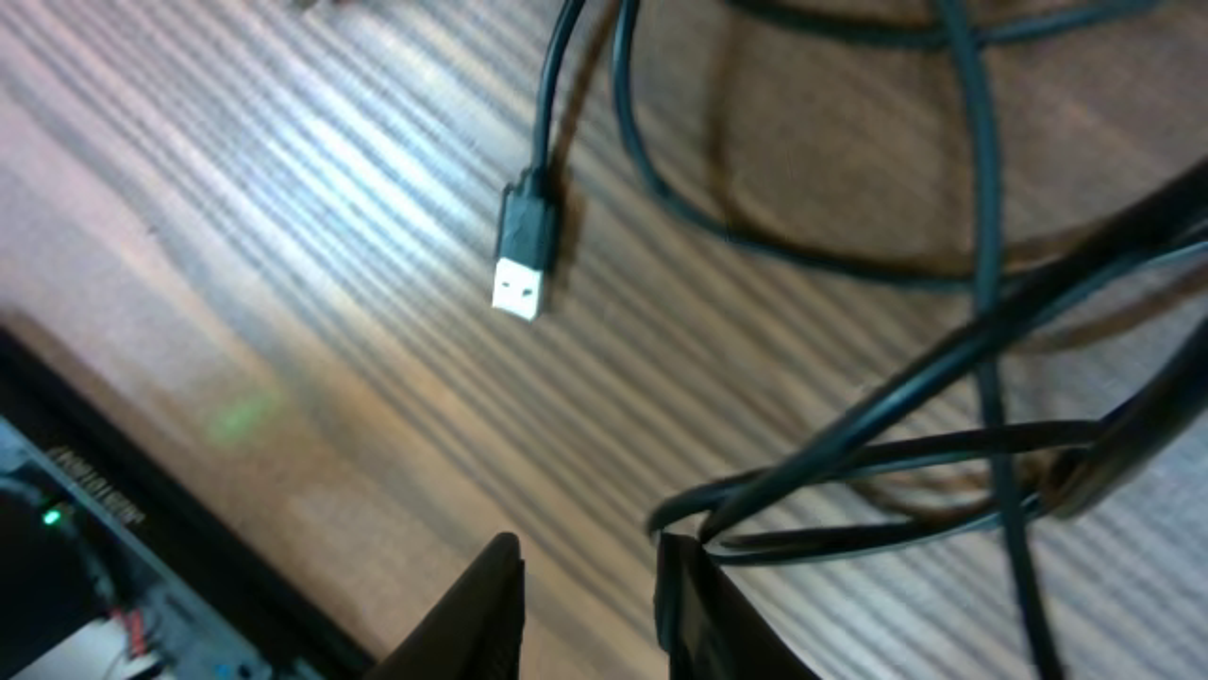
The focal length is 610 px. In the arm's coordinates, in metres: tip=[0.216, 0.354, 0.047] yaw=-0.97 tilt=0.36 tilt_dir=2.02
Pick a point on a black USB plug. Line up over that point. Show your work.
Black USB plug: pixel (525, 248)
Where the gripper would land: (685, 401)
Error right in the image ≈ -0.038 m
Error up in the image ≈ 0.035 m
Image right, in the arm's axes = (cos(yaw), sin(yaw)) = (cos(-0.97), sin(-0.97)) = (0.565, -0.825)
Image up, in the arm's axes = (-sin(yaw), cos(yaw)) = (0.825, 0.565)
Move = error right * image right + error up * image up = -0.038 * (0.565, -0.825) + 0.035 * (0.825, 0.565) = (0.007, 0.051) m
Target = tip + move = (0.216, 0.354) + (0.007, 0.051) = (0.223, 0.405) m
Length of the move = sqrt(0.007^2 + 0.051^2) = 0.051 m
Already lined up (within 0.02 m)? 0.051 >= 0.02, so no
